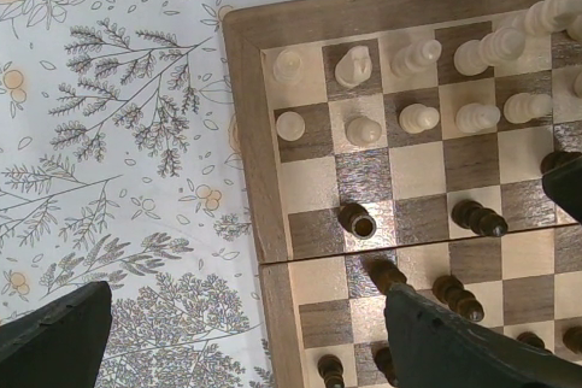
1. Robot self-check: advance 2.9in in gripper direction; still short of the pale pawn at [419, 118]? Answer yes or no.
Yes
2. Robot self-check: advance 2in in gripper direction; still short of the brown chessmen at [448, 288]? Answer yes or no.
Yes
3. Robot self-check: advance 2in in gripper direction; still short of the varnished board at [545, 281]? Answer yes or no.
Yes
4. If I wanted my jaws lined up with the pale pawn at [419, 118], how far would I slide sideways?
Right by 3in
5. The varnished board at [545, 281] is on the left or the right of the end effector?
Right
